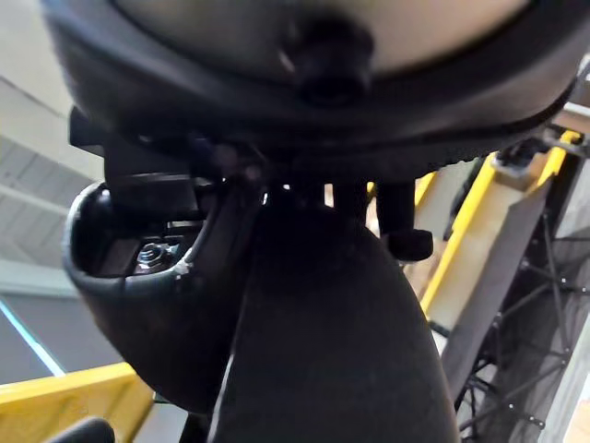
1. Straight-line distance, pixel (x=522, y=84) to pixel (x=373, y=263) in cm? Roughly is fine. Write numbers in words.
Five centimetres
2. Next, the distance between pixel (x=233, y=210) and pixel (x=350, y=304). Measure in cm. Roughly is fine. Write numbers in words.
Three centimetres
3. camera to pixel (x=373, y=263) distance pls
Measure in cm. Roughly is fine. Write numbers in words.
Seven centimetres
